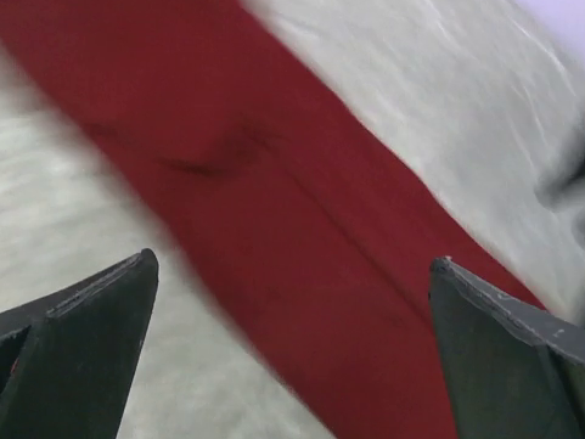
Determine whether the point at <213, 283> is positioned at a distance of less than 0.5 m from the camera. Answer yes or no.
yes

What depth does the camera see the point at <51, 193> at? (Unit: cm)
38.0 cm

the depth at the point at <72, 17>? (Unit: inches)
17.3 in

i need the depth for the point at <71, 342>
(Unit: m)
0.100 m

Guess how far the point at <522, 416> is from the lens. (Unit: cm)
8.2 cm

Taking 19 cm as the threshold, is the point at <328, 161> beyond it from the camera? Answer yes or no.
yes

